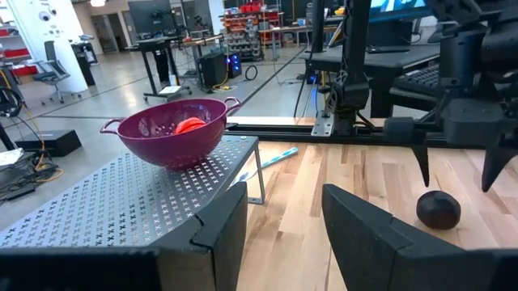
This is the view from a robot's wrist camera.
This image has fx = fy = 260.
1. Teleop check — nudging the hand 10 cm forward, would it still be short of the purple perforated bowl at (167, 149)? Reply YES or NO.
YES
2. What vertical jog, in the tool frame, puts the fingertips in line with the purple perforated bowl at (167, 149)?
down 5.7 cm
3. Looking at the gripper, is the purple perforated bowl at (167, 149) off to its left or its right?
left
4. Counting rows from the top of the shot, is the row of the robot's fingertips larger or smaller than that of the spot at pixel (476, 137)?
larger
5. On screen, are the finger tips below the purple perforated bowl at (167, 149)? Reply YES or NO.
YES
